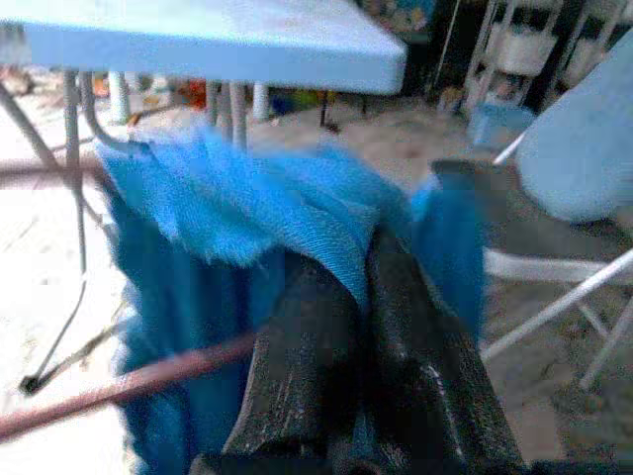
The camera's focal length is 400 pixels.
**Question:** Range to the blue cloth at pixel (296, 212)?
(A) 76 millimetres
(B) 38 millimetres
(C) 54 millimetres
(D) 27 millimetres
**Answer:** (A) 76 millimetres

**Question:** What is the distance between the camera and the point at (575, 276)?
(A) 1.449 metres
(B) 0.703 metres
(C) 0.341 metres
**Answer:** (B) 0.703 metres

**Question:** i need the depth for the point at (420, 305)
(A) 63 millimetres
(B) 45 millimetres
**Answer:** (A) 63 millimetres

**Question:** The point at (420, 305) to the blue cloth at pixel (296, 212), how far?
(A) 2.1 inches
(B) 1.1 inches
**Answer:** (B) 1.1 inches

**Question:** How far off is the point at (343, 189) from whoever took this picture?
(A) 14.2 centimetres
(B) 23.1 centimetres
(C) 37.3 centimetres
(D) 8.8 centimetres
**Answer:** (D) 8.8 centimetres

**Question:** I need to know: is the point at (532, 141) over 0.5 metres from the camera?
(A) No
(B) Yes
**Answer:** (B) Yes

